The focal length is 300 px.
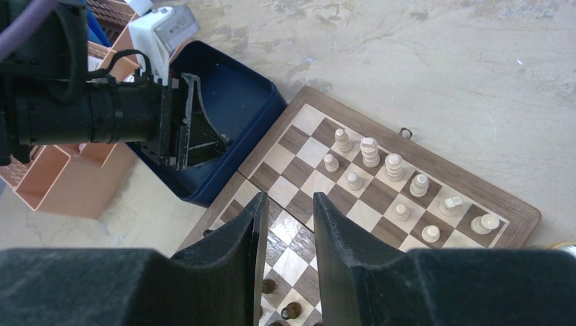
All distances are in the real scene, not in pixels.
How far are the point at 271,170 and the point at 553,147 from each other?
0.987ft

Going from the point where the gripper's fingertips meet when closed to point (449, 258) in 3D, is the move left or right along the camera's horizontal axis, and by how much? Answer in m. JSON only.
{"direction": "right", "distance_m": 0.020}

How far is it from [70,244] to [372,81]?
52.1cm

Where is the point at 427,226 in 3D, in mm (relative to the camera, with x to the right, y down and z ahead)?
(127, 56, 279)

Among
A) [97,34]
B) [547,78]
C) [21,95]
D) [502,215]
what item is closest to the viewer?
[21,95]

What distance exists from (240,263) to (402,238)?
255 millimetres

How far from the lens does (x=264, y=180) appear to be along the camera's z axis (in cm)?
36.2

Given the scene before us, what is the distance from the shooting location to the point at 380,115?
368 millimetres

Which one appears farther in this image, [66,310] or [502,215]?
[502,215]

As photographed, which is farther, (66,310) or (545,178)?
(545,178)

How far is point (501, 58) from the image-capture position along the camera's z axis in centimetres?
34.3

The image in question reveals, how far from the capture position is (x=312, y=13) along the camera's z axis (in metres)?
0.453

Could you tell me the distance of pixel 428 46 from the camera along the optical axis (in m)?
0.376

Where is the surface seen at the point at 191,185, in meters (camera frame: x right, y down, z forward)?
(-0.146, 0.026, 0.422)

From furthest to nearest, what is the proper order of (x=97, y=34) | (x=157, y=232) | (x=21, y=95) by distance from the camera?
(x=97, y=34) → (x=157, y=232) → (x=21, y=95)

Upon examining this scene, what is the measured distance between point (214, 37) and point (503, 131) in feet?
1.473

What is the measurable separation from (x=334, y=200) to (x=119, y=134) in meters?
0.225

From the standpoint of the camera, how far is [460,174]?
11.62 inches

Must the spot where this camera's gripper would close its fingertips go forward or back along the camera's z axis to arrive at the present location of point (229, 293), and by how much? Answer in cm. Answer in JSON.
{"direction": "back", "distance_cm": 8.9}

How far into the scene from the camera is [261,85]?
424 mm

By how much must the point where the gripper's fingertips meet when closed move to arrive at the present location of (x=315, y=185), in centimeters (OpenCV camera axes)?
(2.7, 0.5, 19.0)

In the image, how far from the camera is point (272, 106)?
0.366 metres

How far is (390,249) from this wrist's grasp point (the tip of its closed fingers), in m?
0.078

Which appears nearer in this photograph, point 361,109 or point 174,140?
point 174,140

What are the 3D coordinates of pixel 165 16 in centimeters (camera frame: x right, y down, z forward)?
(-11.4, -13.5, 26.1)

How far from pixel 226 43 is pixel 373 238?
484 mm

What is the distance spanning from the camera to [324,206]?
11.8cm
